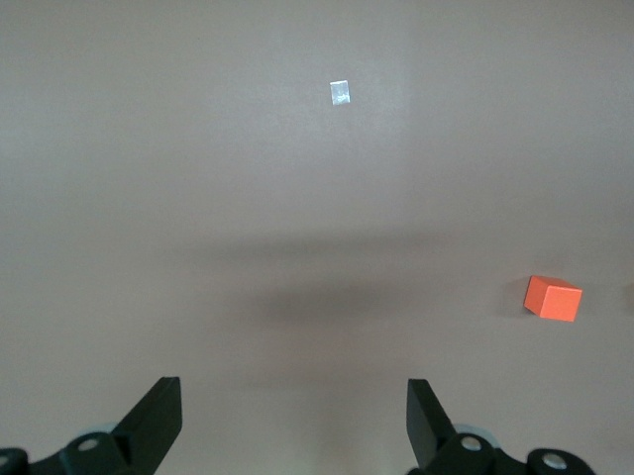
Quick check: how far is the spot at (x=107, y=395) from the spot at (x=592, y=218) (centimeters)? 80.5
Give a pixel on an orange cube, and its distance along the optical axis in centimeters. (x=553, y=299), 53.4 cm
